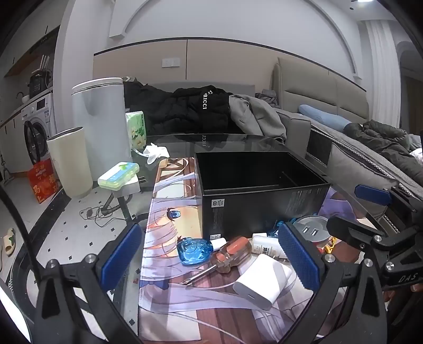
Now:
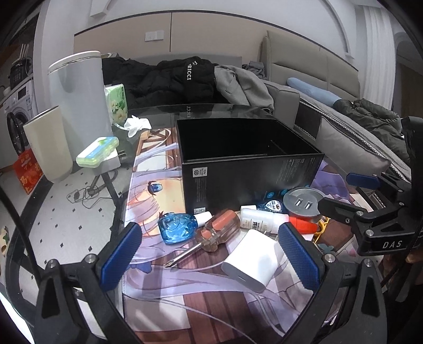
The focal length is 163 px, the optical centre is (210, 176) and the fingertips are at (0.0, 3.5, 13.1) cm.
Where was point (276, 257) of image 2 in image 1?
[283, 278]
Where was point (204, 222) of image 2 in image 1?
[219, 247]
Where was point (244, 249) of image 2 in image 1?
[255, 271]
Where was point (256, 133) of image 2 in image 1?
[269, 165]
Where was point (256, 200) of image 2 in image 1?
[267, 228]
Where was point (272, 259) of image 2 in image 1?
[279, 280]
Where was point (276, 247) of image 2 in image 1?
[283, 270]
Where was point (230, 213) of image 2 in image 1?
[243, 240]
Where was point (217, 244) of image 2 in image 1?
[230, 267]
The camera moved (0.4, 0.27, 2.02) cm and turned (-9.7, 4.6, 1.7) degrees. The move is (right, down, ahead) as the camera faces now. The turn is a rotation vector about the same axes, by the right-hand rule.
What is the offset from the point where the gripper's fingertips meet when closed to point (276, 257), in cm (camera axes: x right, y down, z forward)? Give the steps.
Match in image 1: (283, 278)
Lens distortion: too large to triangulate
Depth ≈ 11.7 cm
Right of the camera ≈ 5.6 cm
Down from the camera ≈ 6.9 cm
From the fingertips = (right, down, depth) − fingertips = (5.6, 6.9, 11.7) − (0.0, 3.5, 13.1) = (5.6, 3.4, -1.4) cm
Is that point where the fingertips would close? no
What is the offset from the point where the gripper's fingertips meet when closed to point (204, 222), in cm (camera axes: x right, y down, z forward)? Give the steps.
Match in image 1: (219, 247)
Lens distortion: small
With the camera's turn undone = (219, 247) rotated by (9.7, -4.6, -1.7) degrees = (207, 216)
Shift in y = 216 − 222 = -6 px, too small to triangulate
Depth ≈ 15.8 cm
Right of the camera ≈ -0.6 cm
Down from the camera ≈ 4.7 cm
From the fingertips = (right, down, depth) − fingertips = (-0.6, 4.7, 15.8) − (0.0, 3.5, 13.1) = (-0.6, 1.2, 2.7) cm
Is that point where the fingertips would close? no
